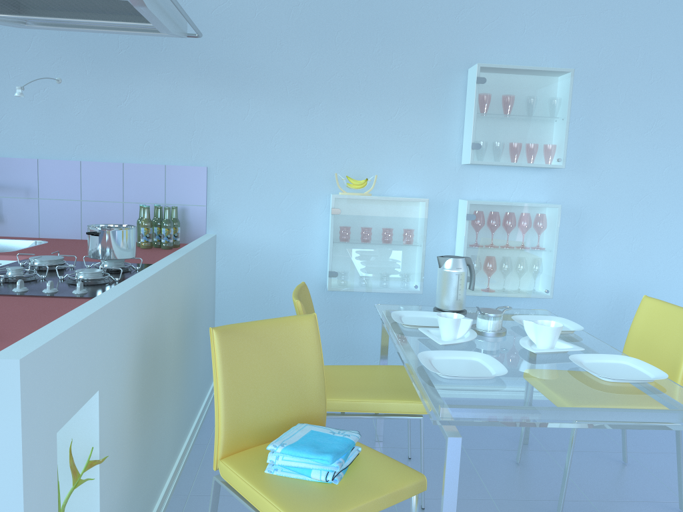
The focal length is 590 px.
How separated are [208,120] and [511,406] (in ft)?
6.59

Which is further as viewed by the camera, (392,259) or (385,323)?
(392,259)

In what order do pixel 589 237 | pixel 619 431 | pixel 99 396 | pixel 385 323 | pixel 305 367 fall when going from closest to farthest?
1. pixel 99 396
2. pixel 305 367
3. pixel 385 323
4. pixel 619 431
5. pixel 589 237

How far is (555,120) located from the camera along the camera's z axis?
2.72 m

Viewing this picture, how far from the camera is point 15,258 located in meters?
2.24

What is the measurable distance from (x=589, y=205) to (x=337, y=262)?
1.30 metres

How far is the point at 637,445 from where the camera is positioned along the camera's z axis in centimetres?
259

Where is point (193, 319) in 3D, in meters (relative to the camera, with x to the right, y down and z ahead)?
(-0.59, 0.25, 2.36)

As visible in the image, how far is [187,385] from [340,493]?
1.10m

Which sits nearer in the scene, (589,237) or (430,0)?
(430,0)

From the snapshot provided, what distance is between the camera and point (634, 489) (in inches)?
86.8

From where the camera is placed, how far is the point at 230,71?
109 inches

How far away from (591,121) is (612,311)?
97cm

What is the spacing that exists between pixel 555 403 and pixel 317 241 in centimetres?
167

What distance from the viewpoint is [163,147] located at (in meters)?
2.80

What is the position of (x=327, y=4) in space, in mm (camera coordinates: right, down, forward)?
(-67, -1172, 2752)

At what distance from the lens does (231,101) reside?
2.79 m

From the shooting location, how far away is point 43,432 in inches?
40.0

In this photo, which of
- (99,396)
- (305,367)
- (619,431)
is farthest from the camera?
(619,431)

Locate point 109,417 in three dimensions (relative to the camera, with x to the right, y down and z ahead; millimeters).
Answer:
(-535, 374, 1366)

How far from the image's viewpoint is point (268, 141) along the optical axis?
9.26 feet

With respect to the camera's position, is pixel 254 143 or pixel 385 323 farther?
pixel 254 143

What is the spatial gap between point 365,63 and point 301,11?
38 centimetres
